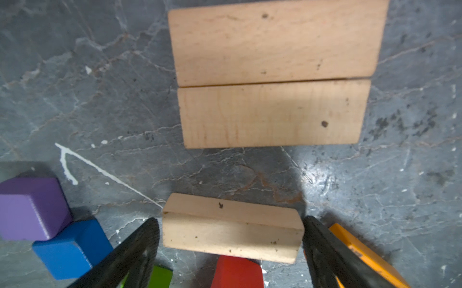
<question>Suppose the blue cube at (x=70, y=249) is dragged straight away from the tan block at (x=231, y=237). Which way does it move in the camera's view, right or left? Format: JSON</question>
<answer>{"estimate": "left"}</answer>
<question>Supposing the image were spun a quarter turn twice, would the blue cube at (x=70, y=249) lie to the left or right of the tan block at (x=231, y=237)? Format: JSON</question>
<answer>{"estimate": "right"}</answer>
